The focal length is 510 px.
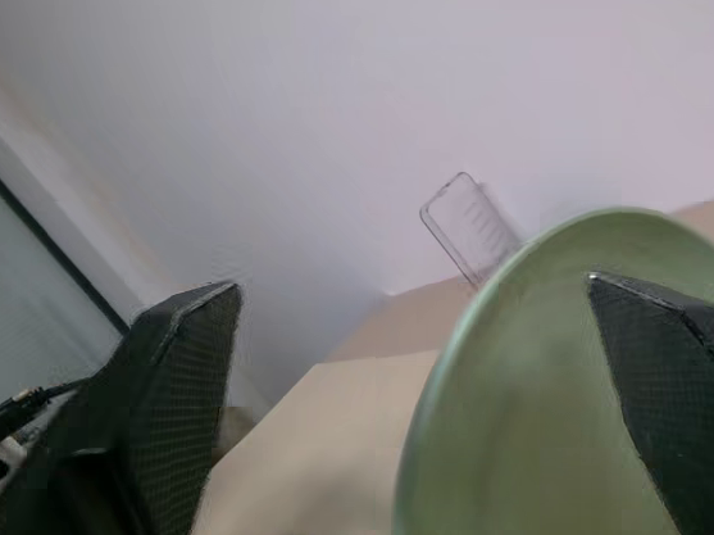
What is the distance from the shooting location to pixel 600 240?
0.429ft

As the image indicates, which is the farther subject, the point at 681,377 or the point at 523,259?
the point at 523,259

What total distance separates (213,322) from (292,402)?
29.54 inches

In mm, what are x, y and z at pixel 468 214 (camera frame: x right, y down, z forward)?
(150, -71, 668)

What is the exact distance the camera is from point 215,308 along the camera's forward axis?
0.09 m

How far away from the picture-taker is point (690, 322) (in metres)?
0.07

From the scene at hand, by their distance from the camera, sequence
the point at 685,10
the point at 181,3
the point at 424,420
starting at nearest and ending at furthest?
the point at 424,420 → the point at 685,10 → the point at 181,3

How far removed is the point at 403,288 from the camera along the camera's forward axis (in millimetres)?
911

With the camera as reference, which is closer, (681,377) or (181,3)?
(681,377)

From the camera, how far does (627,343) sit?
0.295ft

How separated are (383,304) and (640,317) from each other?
886 millimetres

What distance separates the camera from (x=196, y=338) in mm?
79

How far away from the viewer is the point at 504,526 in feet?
0.38

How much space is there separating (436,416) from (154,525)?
0.06m

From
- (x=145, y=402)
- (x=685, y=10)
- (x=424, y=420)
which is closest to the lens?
(x=145, y=402)

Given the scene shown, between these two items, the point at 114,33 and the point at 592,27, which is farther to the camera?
the point at 114,33

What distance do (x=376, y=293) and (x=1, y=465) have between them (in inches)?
29.39

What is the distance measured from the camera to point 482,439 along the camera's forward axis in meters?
0.11

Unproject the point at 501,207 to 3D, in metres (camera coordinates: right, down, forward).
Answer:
(0.201, -0.084, 0.689)

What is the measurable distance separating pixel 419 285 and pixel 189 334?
0.82m

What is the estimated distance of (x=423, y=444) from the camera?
4.02 inches

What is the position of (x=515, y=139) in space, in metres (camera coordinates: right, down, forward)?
(0.199, -0.161, 0.620)

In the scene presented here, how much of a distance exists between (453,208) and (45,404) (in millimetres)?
512
